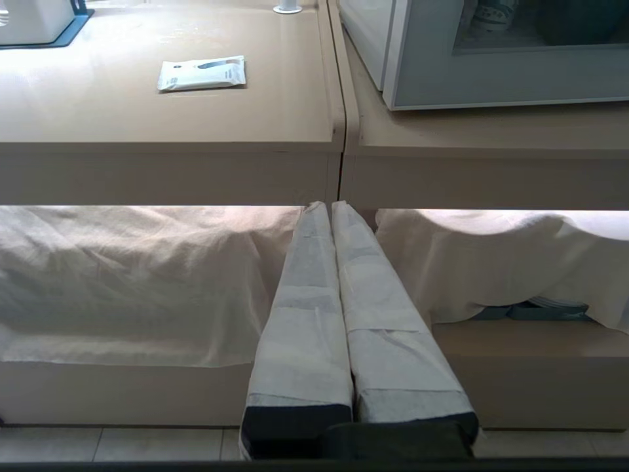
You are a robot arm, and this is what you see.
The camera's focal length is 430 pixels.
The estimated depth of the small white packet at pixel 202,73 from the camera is 614 mm.
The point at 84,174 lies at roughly 514 mm from the camera.
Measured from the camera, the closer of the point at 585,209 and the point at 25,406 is the point at 585,209.
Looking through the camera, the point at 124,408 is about 1005 mm away.
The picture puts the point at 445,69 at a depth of 506 mm.
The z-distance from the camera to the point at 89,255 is 792 mm.
